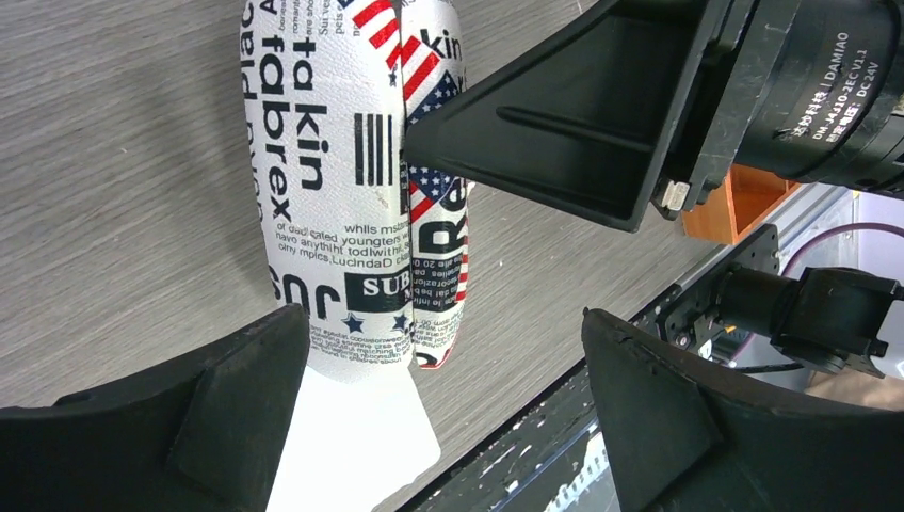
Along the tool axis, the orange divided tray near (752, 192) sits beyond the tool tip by 26cm.
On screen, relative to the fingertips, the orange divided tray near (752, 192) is higher.
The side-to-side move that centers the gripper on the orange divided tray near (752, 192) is 30cm to the right.
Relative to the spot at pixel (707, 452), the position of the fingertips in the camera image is higher.
